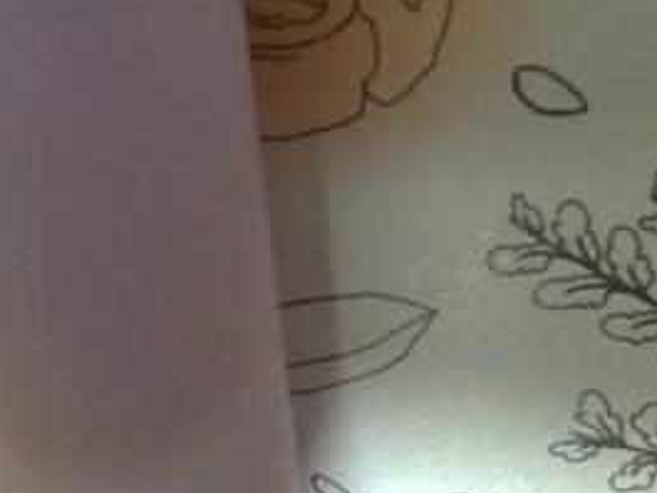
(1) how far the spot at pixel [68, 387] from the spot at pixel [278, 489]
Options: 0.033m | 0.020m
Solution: 0.020m
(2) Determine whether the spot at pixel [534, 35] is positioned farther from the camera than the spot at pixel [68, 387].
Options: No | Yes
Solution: No
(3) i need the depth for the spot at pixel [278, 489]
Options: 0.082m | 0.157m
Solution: 0.082m
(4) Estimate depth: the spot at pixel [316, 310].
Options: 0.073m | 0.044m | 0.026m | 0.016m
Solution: 0.073m
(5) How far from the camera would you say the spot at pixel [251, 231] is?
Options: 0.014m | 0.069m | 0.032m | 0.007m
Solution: 0.069m
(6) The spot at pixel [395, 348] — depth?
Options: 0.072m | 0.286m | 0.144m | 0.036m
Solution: 0.072m
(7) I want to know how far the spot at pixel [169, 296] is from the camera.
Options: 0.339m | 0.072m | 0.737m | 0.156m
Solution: 0.072m
